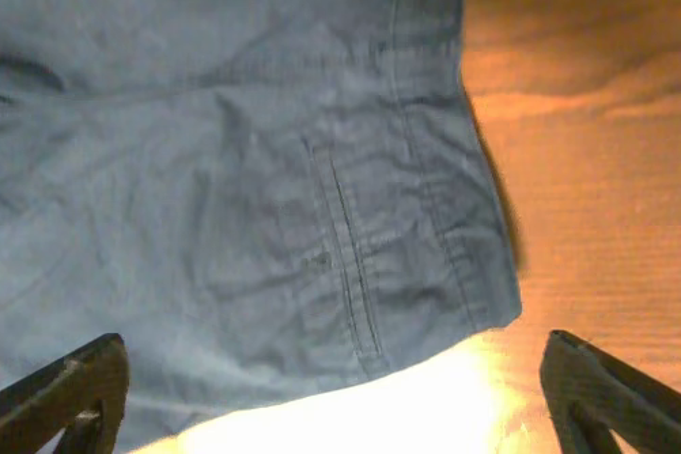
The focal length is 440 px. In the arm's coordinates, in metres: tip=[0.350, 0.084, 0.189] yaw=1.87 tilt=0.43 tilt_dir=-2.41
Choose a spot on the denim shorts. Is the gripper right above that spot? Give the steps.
Denim shorts: pixel (197, 184)
Spot straight below the gripper: (389, 248)
Error right in the picture: about -0.137 m
Error up in the picture: about 0.041 m
Picture right, in the arm's axes = (cos(yaw), sin(yaw)) = (cos(1.87), sin(1.87)) = (-0.295, 0.956)
Picture up, in the arm's axes = (-sin(yaw), cos(yaw)) = (-0.956, -0.295)
Move = error right * picture right + error up * picture up = -0.137 * (-0.295, 0.956) + 0.041 * (-0.956, -0.295) = (0.001, -0.143) m
Target = tip + move = (0.350, 0.084) + (0.001, -0.143) = (0.351, -0.059) m
Distance to move = sqrt(0.001^2 + (-0.143)^2) = 0.143 m
Lined up (within 0.02 m)? 0.143 >= 0.02, so no
